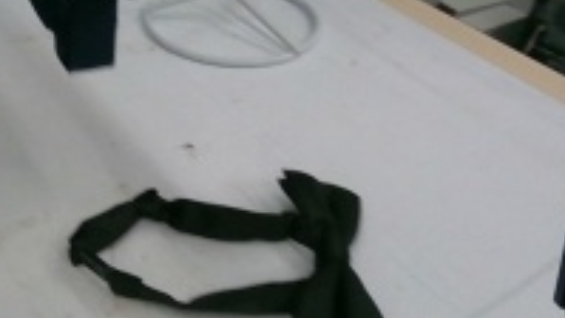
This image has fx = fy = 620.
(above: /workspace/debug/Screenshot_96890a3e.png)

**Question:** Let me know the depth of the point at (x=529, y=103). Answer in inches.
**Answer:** 17.1in

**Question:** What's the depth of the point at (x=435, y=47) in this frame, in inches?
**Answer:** 19.2in

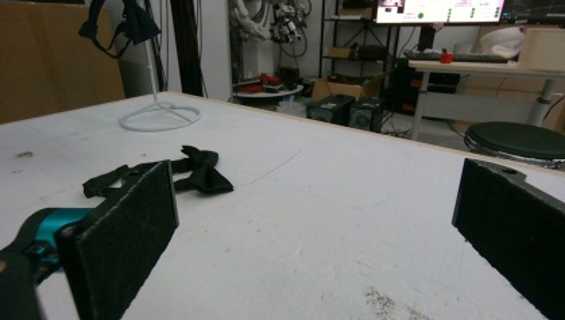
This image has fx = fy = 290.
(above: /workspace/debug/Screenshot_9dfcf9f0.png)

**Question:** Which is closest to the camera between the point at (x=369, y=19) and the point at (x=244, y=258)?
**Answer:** the point at (x=244, y=258)

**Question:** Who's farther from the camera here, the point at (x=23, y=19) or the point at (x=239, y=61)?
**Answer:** the point at (x=239, y=61)

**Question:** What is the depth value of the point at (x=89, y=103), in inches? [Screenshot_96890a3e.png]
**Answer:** 14.7in

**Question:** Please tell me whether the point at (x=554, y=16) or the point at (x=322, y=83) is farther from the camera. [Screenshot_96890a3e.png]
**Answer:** the point at (x=554, y=16)

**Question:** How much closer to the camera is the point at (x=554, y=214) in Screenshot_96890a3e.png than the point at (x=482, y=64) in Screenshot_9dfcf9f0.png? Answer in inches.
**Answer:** 35.5in

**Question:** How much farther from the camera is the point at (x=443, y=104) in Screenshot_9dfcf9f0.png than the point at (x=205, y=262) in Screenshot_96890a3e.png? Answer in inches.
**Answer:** 54.4in

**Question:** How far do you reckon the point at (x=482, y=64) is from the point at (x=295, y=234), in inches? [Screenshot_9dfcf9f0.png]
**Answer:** 55.1in

